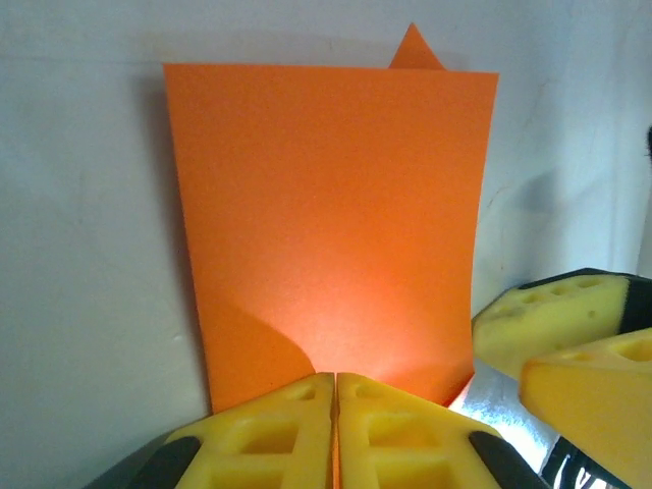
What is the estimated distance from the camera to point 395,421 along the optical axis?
0.231 feet

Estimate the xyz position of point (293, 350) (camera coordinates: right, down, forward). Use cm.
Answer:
(-0.7, 2.2, 8.1)

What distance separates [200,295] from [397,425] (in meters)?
0.041

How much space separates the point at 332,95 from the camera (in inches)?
2.92

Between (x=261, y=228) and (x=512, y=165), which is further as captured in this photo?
(x=512, y=165)

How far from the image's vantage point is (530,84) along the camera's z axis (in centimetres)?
15.4

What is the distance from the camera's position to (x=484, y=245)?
5.85 inches

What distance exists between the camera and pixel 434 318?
121 mm

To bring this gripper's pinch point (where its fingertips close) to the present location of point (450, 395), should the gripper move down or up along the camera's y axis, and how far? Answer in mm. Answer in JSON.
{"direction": "down", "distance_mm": 20}

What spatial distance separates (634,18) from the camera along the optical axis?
0.259 meters

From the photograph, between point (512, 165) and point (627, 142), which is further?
point (627, 142)

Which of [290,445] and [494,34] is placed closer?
[290,445]

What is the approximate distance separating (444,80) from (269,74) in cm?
5.4

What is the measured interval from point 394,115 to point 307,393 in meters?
0.062

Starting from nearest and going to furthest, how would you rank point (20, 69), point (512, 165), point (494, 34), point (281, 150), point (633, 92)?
point (20, 69), point (281, 150), point (494, 34), point (512, 165), point (633, 92)

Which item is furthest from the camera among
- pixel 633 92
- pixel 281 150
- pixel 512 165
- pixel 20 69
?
pixel 633 92

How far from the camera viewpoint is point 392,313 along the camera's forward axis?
4.09 inches

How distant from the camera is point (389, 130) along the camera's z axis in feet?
0.289

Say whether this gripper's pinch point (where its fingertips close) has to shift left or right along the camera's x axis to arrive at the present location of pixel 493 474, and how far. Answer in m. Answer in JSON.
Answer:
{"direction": "right", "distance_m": 0.021}

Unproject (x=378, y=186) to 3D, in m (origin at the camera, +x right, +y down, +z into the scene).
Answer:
(0.012, -0.013, 0.089)

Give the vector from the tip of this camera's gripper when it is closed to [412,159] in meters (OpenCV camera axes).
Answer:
(0.019, -0.055, 0.003)

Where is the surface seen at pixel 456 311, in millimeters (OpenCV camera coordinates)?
(43, 22, 131)

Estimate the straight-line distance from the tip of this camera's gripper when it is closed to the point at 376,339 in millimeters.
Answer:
17

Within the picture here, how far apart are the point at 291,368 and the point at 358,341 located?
2.0 centimetres

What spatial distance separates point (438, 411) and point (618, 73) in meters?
0.285

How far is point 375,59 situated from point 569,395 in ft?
0.320

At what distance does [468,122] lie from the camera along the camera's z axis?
0.365 feet
